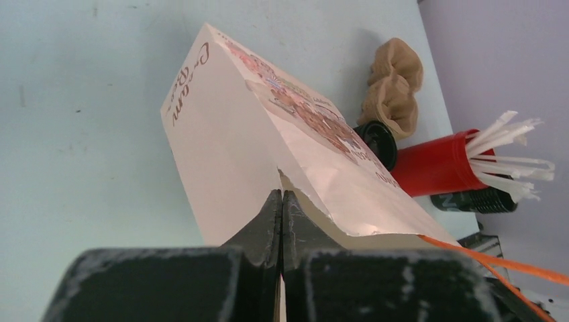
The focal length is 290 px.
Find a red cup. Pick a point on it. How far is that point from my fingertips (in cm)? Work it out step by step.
Where the fingertips would meet: at (283, 196), depth ≈ 14.9 cm
Red cup: at (431, 171), depth ≈ 52.3 cm
Ahead = object depth - fingertip depth = 52.3 - 14.9 = 37.4 cm
Right of the fingertips ≈ 26.7 cm
Down from the fingertips ≈ -0.1 cm
Total distance = √(ahead² + right² + down²) = √(37.4² + 26.7² + (-0.1)²) = 46.0 cm
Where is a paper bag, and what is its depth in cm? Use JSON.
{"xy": [257, 132], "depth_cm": 17.1}
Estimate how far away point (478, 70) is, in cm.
76.0
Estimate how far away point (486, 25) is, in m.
0.739
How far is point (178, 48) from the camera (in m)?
0.413
